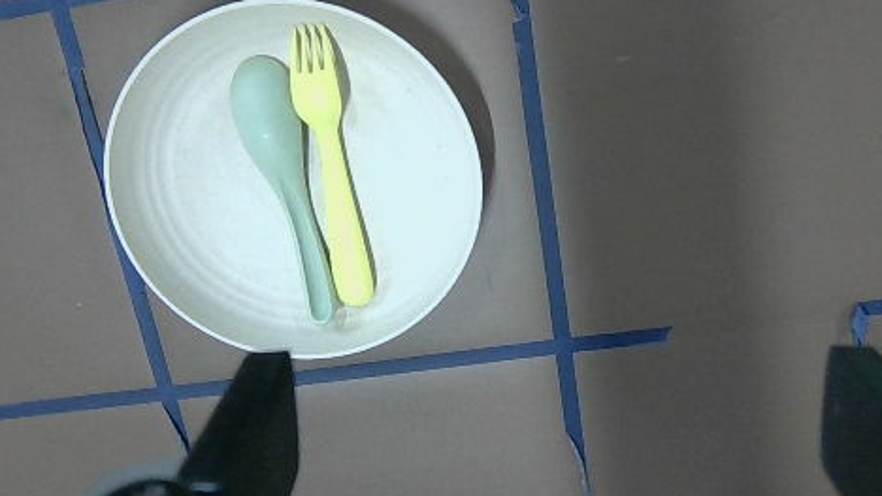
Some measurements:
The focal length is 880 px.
**In which direction and by how much should the end effector translate sideways to align with the plate @ <204, 231> (inches)? Count left as positive.**
7.0

**What's the tool-frame vertical offset between the gripper's line and the fork (inches)? Positive means up.**
0.3

**Identify whether the pale grey-green spoon is left or right of the gripper in the image.**
left

**Which side would I find the fork on relative to my fingers, left or right?**
left

